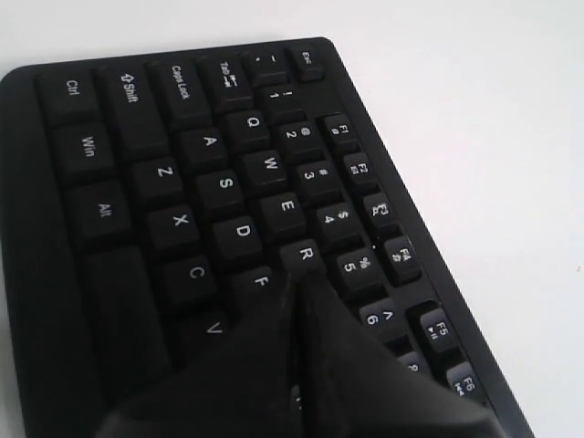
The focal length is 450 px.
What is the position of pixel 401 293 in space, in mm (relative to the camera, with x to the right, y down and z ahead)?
(40, 34, 165)

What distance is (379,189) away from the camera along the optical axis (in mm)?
181

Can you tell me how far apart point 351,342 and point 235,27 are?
183 mm

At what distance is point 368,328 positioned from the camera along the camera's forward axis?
0.15m

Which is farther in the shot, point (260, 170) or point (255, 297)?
point (260, 170)

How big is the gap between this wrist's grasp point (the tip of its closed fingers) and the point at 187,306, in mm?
38

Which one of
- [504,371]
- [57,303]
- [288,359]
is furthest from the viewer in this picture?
[504,371]

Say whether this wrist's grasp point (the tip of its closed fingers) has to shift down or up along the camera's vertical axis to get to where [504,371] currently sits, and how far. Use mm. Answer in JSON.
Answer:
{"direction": "down", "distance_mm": 37}

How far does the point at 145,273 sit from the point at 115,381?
0.03 m

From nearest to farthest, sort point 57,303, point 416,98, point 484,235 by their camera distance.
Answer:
point 57,303, point 484,235, point 416,98

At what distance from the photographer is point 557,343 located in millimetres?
201

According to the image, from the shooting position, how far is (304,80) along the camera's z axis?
0.20m

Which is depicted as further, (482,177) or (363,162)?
(482,177)

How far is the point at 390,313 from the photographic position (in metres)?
0.16

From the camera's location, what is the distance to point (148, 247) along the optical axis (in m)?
0.14

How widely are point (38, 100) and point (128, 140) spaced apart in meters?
0.04

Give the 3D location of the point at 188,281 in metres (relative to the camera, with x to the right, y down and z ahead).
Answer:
(-0.032, 0.025, 0.141)

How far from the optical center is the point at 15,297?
135mm

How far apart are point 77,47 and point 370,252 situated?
14.7 centimetres

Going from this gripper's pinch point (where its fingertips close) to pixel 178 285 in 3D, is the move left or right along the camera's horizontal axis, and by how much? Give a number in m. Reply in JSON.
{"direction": "left", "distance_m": 0.037}

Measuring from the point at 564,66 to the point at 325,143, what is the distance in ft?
0.69

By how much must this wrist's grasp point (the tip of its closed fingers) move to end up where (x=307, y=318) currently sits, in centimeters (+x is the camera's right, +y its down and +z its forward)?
(0.2, -1.0, -2.9)

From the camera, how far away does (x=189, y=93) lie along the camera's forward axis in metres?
0.17

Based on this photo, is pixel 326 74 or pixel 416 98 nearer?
pixel 326 74

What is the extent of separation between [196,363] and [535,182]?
22.6 centimetres

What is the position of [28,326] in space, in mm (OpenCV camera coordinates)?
(-76, 36, 131)

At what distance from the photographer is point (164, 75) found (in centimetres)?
17.3
